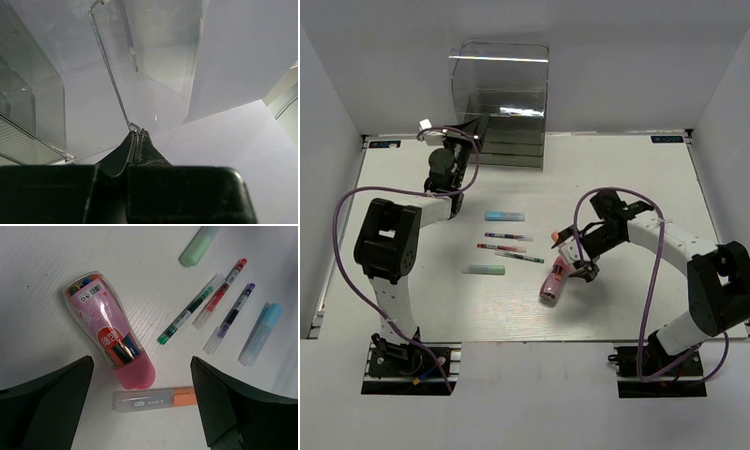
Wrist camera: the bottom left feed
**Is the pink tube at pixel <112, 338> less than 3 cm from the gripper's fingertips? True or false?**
False

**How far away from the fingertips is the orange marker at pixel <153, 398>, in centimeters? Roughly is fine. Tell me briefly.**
Estimated at 10 cm.

